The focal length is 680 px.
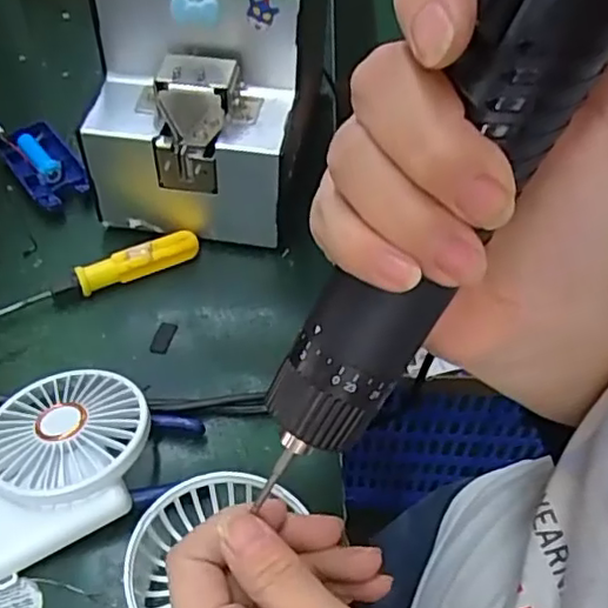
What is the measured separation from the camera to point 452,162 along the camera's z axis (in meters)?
0.175

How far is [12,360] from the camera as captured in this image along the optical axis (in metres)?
0.396

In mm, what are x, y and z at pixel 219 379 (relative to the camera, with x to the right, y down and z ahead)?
(-50, 44, 391)

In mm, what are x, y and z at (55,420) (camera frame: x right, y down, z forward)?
(-129, 60, 337)

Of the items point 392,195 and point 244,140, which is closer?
point 392,195

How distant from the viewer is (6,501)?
0.313 meters

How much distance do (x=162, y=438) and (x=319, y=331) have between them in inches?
7.66

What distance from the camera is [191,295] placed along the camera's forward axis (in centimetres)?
44.2

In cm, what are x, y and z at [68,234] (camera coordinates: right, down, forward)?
(-16.4, -4.8, 46.8)

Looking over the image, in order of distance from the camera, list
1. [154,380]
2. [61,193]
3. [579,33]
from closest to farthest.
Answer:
[579,33]
[154,380]
[61,193]

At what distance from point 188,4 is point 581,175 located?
27.8cm

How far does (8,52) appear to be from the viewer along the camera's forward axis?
0.595 m

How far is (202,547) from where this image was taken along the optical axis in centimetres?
23.3

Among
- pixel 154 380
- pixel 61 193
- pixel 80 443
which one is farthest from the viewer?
pixel 61 193

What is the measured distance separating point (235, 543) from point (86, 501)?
0.121 metres

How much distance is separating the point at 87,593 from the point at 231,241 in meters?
0.242

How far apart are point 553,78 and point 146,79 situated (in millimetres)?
311

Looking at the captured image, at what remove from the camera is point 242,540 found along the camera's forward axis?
228 millimetres

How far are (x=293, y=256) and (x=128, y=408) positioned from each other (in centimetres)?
16.7

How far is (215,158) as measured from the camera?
0.410m

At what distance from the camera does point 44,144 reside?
0.520 metres
